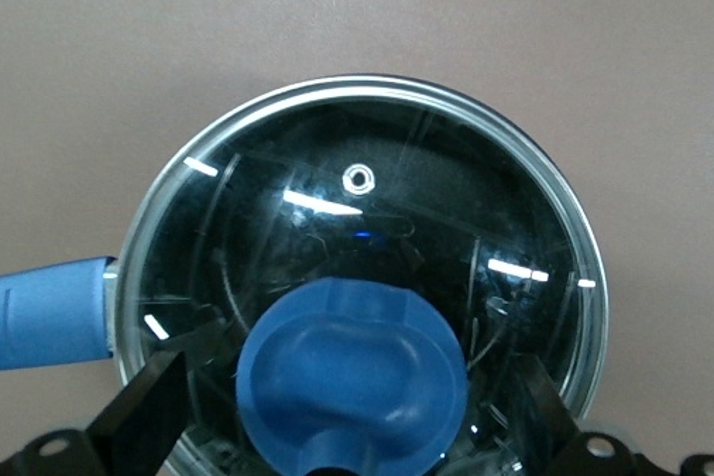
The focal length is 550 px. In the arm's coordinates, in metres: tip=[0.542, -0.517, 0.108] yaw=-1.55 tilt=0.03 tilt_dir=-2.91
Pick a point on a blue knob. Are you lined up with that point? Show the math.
Blue knob: at (352, 382)
Where the gripper would land: (349, 364)
Offset right in the image ≈ 0.002 m
Offset up in the image ≈ 0.007 m (as if seen from straight overhead; perspective puts the point's pixel below the landing spot)
Image right, in the arm's axes = (cos(yaw), sin(yaw)) = (cos(-1.55), sin(-1.55)) = (0.021, -1.000)
Image up, in the arm's axes = (-sin(yaw), cos(yaw)) = (1.000, 0.021)
Move = offset right × image right + offset up × image up = 0.002 × (0.021, -1.000) + 0.007 × (1.000, 0.021) = (0.007, -0.002) m
Goal = tip + move = (0.542, -0.517) + (0.007, -0.002) = (0.549, -0.519) m
Distance to move = √(0.007² + (-0.002)²) = 0.007 m
Lined up (within 0.02 m)? 0.007 < 0.02, so yes
